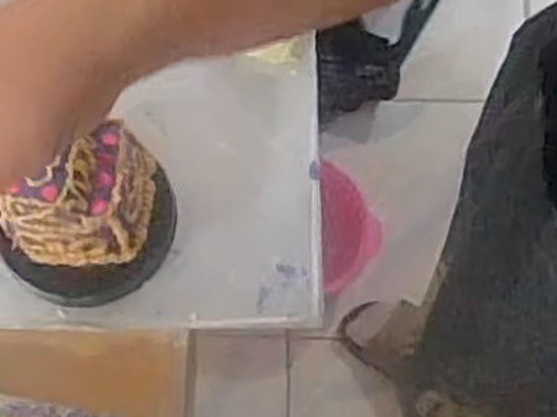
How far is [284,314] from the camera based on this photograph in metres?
0.530

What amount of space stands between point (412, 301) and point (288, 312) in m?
0.749

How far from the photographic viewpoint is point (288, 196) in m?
0.560

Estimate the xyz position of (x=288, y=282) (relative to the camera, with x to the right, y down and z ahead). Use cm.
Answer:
(0.6, 4.8, 54.1)

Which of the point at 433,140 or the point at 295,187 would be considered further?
the point at 433,140

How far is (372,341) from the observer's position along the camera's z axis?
124.6cm

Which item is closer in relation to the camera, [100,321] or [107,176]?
[107,176]

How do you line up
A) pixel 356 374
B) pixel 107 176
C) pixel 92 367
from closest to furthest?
pixel 107 176
pixel 92 367
pixel 356 374

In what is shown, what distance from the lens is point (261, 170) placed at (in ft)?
1.845

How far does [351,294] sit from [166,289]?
747mm

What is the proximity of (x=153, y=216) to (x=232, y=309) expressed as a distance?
77 mm

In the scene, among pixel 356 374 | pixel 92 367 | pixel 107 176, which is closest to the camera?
pixel 107 176

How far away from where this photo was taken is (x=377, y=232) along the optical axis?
4.198 ft

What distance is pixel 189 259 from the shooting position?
53.7 centimetres

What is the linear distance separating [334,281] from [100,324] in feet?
2.464

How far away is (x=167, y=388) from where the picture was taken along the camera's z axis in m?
0.524

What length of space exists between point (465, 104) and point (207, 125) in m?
0.885

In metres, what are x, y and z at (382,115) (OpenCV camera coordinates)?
(0.161, -0.144, 1.353)

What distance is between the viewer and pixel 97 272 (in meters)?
0.523

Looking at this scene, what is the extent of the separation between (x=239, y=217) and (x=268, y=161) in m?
0.043

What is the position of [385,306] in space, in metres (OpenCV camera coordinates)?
(0.157, 0.146, 1.257)

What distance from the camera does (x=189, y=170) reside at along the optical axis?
0.553 metres

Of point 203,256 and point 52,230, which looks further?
point 203,256
